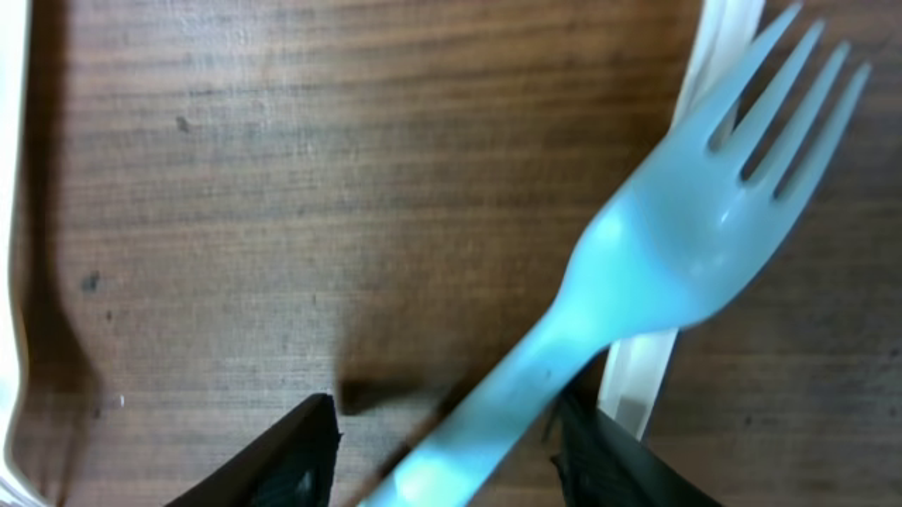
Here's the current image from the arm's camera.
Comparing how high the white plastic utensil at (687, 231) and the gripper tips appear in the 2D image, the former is higher.
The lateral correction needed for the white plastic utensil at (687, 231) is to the right.
